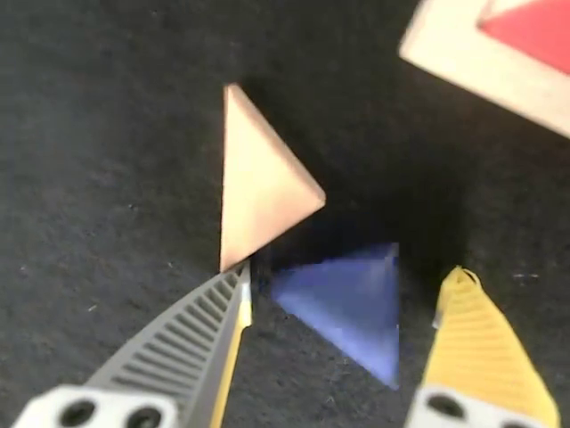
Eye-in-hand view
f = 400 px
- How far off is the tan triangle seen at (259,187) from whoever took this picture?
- It's about 101 mm away.
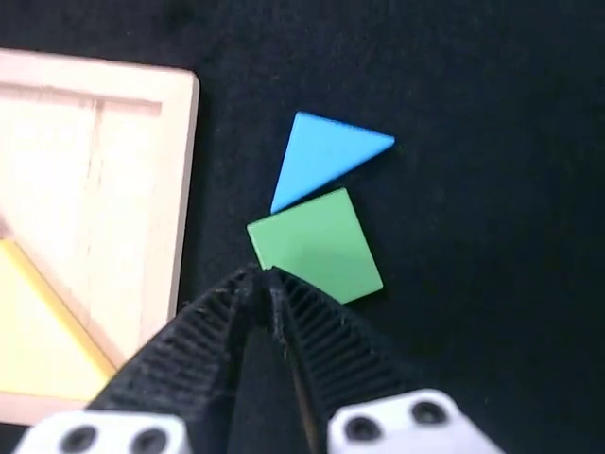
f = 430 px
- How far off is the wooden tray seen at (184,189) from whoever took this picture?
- It's about 148 mm away.
